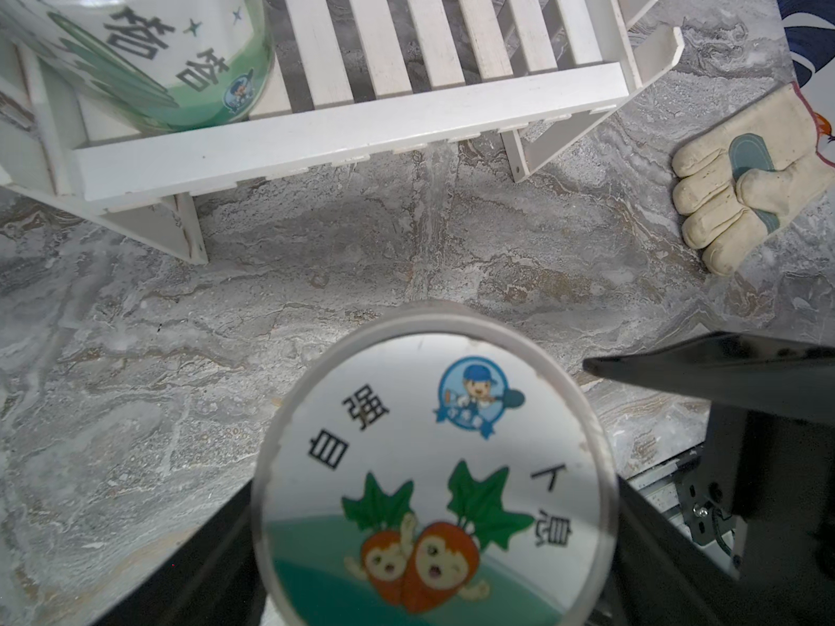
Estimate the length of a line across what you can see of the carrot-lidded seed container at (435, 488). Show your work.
Real size ≈ 7.9 cm
Edges: (256, 467), (613, 467)
Apparent size = 613 − 256 = 357 px
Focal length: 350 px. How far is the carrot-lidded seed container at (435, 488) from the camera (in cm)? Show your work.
Distance = focal length × real size ÷ apparent size = 350 × 7.9 ÷ 357 = 7.7 cm
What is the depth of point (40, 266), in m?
0.245
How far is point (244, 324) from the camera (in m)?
0.275
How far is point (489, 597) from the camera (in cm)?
7.7
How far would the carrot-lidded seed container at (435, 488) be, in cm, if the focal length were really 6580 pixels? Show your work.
Distance = focal length × real size ÷ apparent size = 6580 × 7.9 ÷ 357 = 145.6 cm
